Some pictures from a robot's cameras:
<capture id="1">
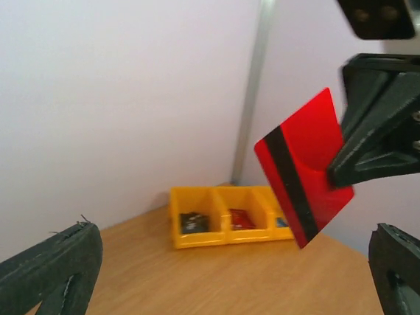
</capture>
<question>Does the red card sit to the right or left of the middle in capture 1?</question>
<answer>Right</answer>
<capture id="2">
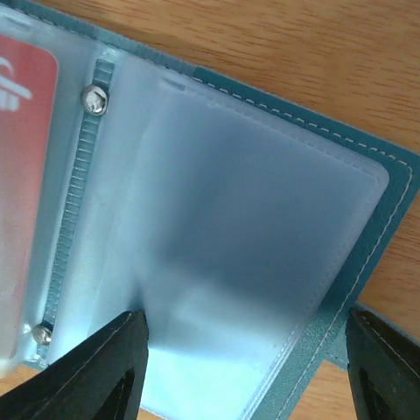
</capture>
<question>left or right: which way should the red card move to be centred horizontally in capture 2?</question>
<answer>Right</answer>
